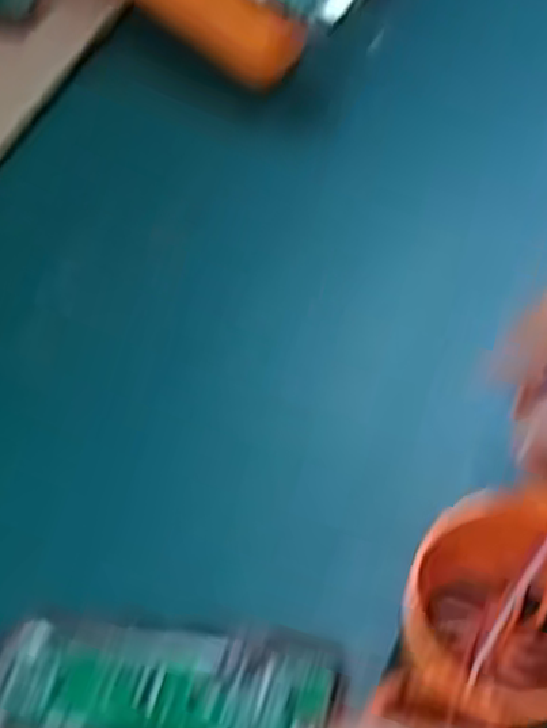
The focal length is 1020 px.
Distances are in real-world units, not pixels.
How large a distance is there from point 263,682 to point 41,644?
5.5 centimetres

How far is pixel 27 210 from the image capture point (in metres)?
0.332

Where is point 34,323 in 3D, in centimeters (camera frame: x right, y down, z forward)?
(-7.9, -1.3, 34.2)

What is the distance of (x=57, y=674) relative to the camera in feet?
0.767

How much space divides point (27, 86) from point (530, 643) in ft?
0.738

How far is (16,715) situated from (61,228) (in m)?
0.165

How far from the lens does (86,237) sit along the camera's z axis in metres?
0.345

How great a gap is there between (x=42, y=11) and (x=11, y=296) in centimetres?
9.4

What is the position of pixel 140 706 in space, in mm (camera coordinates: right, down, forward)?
(-30, 77, 227)

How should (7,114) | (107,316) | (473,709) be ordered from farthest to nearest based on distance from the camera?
1. (107,316)
2. (7,114)
3. (473,709)

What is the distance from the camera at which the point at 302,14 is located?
1.045 feet

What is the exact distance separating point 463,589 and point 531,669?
25 millimetres

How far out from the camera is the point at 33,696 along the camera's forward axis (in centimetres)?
23.2

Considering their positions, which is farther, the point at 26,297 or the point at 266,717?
the point at 26,297

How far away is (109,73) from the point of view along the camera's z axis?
33.5 centimetres

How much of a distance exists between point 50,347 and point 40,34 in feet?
0.333

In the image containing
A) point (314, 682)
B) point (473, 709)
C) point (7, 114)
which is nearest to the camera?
point (473, 709)

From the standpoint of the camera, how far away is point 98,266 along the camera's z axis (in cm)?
35.1

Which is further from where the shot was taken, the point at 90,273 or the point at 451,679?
the point at 90,273

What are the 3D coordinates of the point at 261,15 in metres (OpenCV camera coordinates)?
(-0.004, -0.108, 0.320)

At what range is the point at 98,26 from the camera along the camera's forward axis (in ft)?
1.088

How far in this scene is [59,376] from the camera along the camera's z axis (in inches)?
13.68
